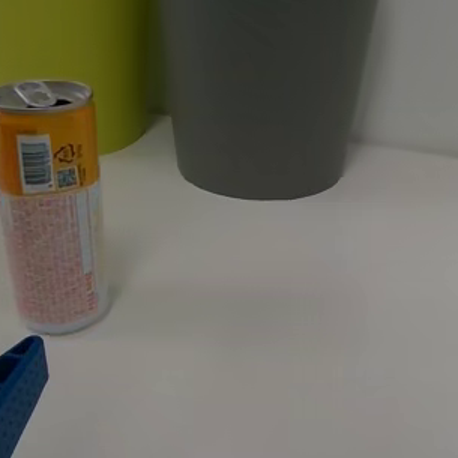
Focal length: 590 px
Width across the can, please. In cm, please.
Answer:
5 centimetres
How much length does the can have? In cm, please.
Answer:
14 centimetres
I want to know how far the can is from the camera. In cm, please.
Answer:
28 centimetres
